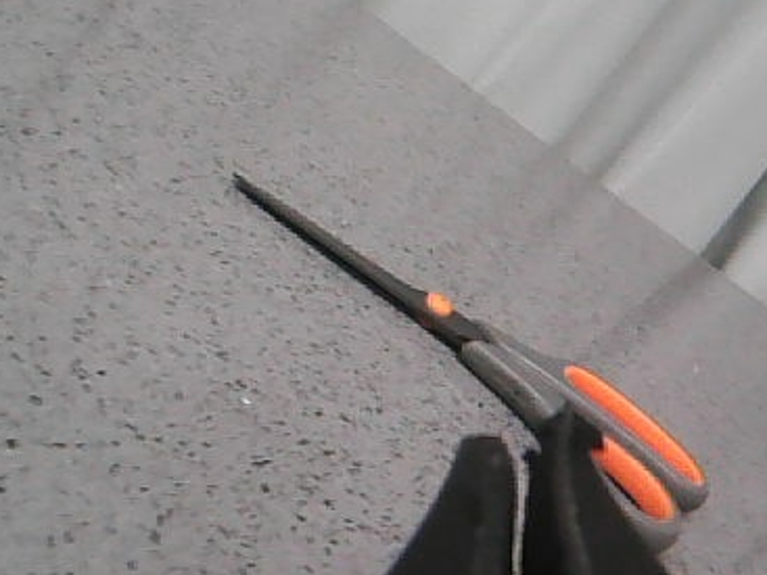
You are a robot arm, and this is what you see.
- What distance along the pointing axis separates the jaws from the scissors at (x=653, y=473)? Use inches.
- Roughly 8.2 inches.
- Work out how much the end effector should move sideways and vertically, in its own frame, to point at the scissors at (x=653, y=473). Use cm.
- Move the gripper 4.8 centimetres right and 13.8 centimetres down.
